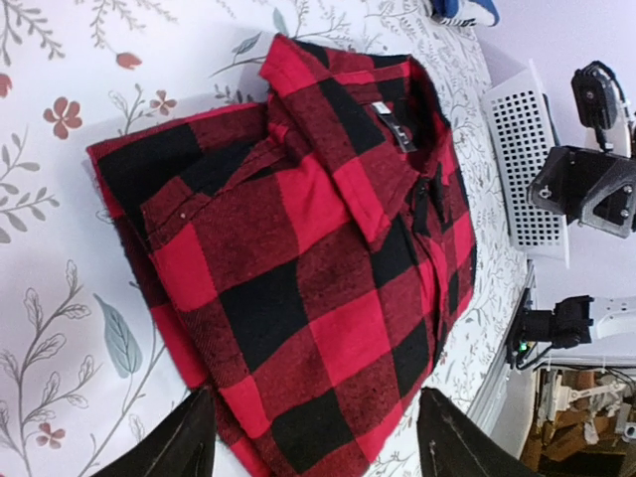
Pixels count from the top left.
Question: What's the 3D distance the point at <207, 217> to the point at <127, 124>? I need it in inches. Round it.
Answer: Roughly 2 in

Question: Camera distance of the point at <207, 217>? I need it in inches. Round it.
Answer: Roughly 5 in

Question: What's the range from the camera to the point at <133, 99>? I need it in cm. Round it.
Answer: Roughly 12 cm

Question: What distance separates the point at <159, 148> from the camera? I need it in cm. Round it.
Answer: Roughly 11 cm

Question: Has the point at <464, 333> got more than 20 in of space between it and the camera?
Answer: No

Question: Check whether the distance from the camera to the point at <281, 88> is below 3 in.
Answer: No

